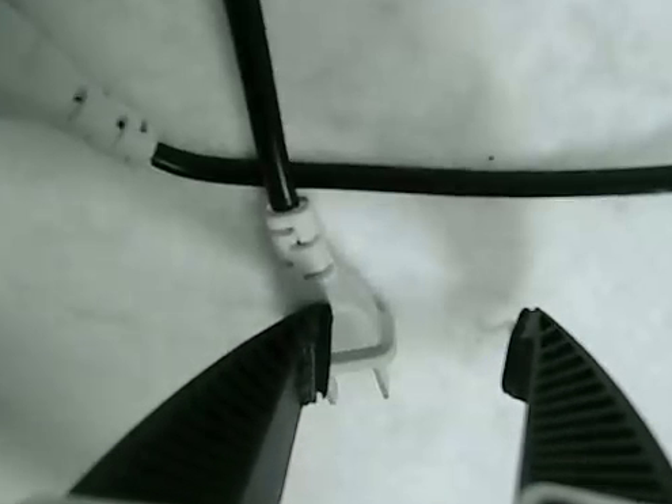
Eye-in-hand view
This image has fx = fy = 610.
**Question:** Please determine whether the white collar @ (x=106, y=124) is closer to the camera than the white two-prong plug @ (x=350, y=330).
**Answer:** Yes.

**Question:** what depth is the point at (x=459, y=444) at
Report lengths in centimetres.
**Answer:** 15.5 cm.

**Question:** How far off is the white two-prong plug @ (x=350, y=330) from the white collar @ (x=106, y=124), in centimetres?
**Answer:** 6.1 cm.

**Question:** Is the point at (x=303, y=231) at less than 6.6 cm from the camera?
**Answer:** No.

